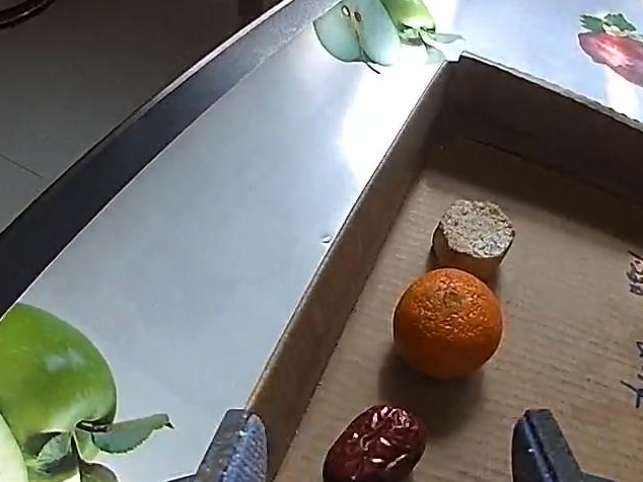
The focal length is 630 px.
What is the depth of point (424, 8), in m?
0.323
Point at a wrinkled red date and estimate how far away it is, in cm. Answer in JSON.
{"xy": [378, 449], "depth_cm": 15.8}
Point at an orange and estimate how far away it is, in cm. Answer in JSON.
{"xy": [445, 321], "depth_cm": 18.0}
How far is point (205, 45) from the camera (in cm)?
150.6
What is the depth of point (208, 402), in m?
0.178
